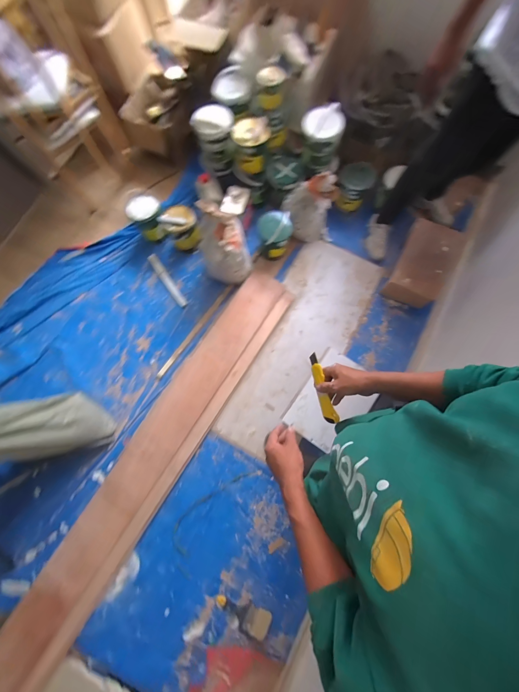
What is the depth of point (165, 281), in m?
1.649
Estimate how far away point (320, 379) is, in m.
0.645
